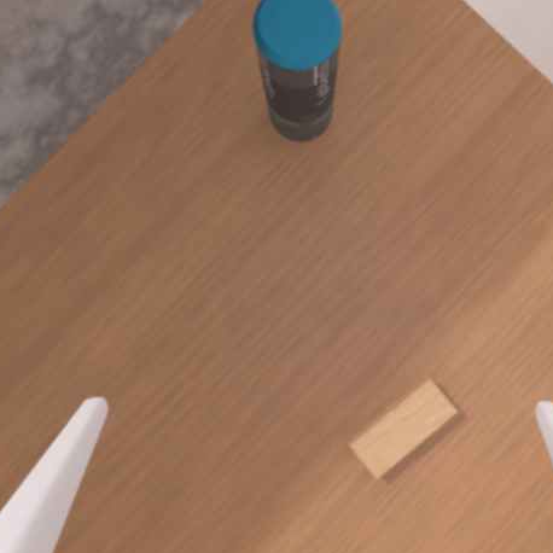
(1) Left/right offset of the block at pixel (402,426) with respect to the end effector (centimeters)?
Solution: right by 6.0 cm
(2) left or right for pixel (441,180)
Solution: right
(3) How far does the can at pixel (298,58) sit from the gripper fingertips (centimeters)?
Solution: 25.1 cm
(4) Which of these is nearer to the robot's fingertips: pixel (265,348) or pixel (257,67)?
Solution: pixel (265,348)
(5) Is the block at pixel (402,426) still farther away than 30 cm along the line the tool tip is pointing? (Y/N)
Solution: N
